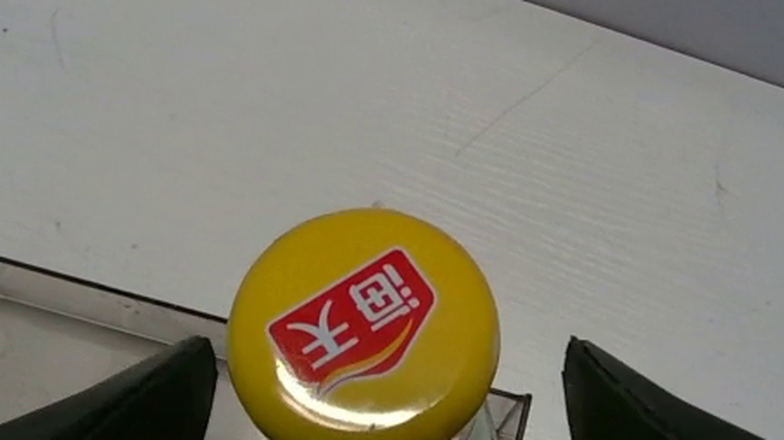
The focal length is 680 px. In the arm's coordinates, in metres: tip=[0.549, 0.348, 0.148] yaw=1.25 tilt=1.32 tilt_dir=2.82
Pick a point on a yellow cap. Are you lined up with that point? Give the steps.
Yellow cap: pixel (365, 332)
Going straight down, the gripper lands at: (388, 356)
Offset right in the image ≈ 0.002 m
Offset up in the image ≈ -0.021 m, after correcting for the viewing angle (in raw pixels, the point is above the landing spot)
Image right, in the arm's axes = (cos(yaw), sin(yaw)) = (cos(1.25), sin(1.25)) = (0.315, 0.949)
Image up, in the arm's axes = (-sin(yaw), cos(yaw)) = (-0.949, 0.315)
Move = offset right × image right + offset up × image up = 0.002 × (0.315, 0.949) + (-0.021) × (-0.949, 0.315) = (0.021, -0.005) m
Goal = tip + move = (0.549, 0.348) + (0.021, -0.005) = (0.570, 0.343) m
Length of the move = √(0.021² + (-0.005)²) = 0.022 m
Lined up (within 0.02 m)? 0.022 ≥ 0.02, so no
